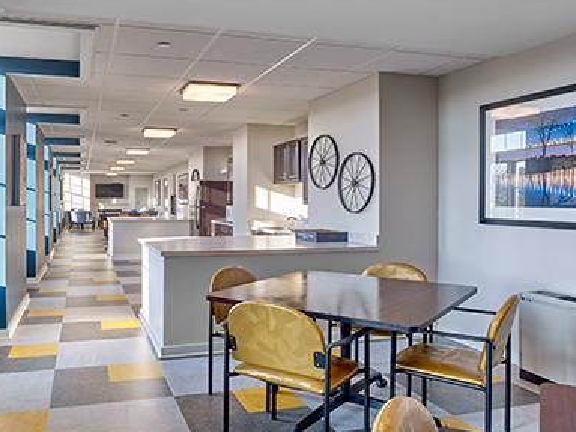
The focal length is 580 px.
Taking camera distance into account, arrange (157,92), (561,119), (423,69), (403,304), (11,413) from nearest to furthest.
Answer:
(403,304) → (11,413) → (561,119) → (423,69) → (157,92)

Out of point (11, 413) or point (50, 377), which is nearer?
point (11, 413)

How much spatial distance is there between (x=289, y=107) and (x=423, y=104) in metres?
2.13

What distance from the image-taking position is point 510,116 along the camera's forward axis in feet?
14.9

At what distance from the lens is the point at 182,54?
4722 millimetres

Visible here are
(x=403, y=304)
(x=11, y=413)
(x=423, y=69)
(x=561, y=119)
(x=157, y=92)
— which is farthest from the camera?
(x=157, y=92)

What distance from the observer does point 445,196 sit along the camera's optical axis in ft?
17.5

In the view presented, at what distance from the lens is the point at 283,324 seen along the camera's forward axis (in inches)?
98.5

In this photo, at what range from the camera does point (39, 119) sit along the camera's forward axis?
840 centimetres

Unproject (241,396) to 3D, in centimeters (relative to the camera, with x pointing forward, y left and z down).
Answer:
(364, 30, 115)

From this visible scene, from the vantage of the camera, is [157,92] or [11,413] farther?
[157,92]

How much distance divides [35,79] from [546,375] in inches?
203

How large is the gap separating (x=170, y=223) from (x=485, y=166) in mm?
7947

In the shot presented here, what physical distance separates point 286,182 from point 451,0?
5084mm

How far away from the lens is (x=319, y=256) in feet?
16.9

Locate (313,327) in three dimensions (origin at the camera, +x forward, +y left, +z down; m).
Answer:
(2.41, -0.11, 0.47)

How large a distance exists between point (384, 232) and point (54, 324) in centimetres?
340

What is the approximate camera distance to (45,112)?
8067 millimetres

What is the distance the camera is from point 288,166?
8.11 metres

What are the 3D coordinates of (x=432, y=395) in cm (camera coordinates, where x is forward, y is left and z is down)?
(363, -93, 116)

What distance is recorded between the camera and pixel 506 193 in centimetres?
456

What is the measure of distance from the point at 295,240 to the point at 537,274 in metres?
2.30

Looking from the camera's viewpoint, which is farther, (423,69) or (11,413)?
(423,69)
